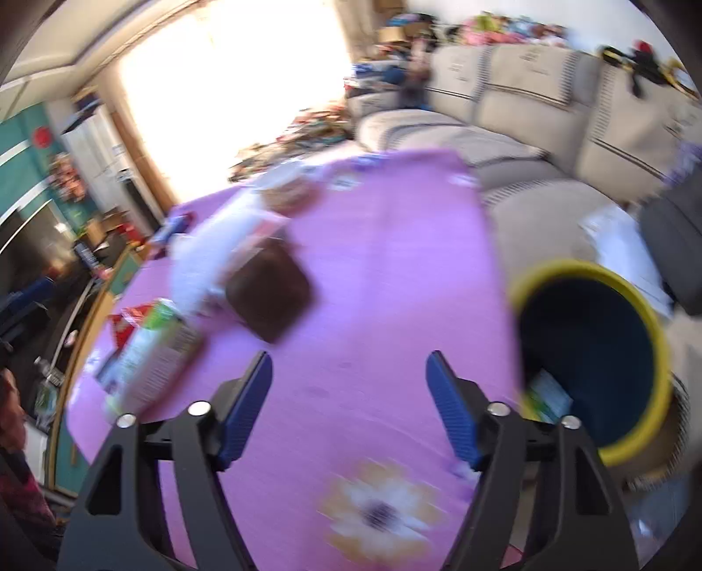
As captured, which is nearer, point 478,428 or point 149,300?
point 478,428

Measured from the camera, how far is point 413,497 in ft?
0.393

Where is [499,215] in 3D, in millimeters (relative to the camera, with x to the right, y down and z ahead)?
(424, -201, 656)

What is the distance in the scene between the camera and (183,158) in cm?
225.8

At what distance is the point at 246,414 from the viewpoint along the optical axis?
81 mm

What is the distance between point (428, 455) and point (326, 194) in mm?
358

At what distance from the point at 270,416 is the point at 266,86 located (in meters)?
2.881

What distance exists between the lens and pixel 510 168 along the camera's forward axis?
0.768m

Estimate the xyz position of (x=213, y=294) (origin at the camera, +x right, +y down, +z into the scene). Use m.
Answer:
(-0.125, 0.007, 0.228)

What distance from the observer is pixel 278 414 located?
179 mm

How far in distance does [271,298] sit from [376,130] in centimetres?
161.1

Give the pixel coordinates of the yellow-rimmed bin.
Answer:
[614, 360]

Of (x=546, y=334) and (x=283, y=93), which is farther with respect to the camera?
(x=283, y=93)

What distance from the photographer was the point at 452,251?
0.244m

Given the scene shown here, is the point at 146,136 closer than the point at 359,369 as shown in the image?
No

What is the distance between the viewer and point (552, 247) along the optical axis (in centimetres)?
51.0

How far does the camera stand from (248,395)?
0.086 m

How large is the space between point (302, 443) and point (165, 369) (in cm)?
15.2
